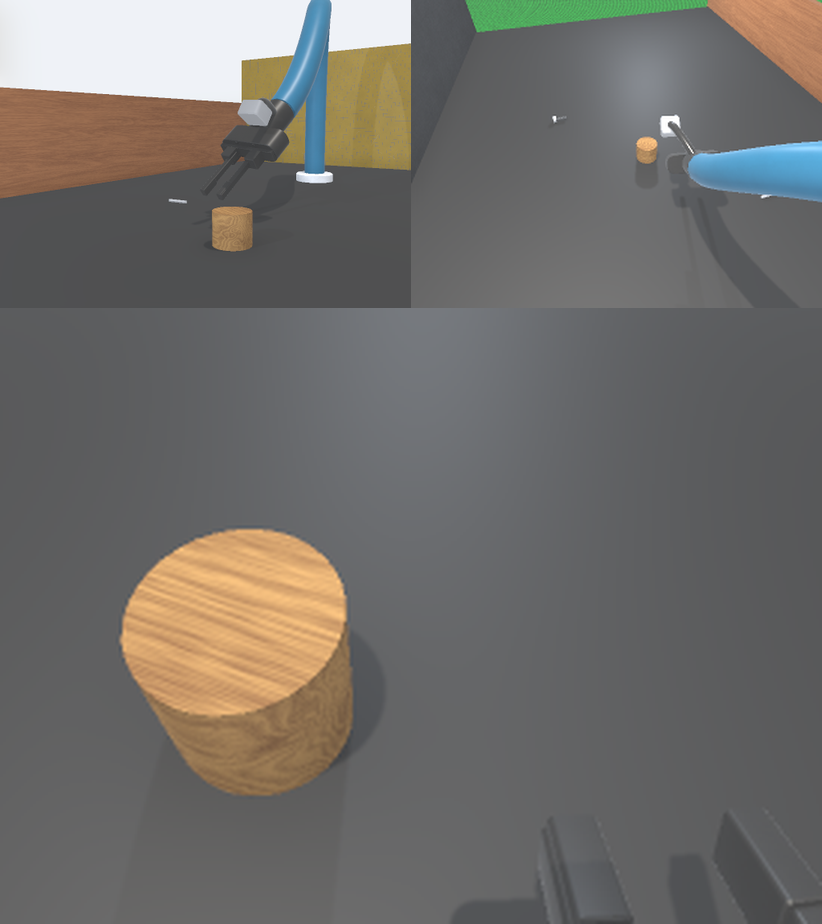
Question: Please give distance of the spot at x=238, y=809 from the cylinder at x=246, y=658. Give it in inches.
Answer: 1.8 inches

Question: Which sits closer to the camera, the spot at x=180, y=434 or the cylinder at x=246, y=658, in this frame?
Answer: the cylinder at x=246, y=658

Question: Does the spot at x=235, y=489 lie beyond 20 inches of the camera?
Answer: no

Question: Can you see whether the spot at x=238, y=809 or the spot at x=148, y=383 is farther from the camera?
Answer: the spot at x=148, y=383

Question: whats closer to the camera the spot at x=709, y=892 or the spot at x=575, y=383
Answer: the spot at x=709, y=892

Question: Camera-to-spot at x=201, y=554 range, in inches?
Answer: 5.7 inches

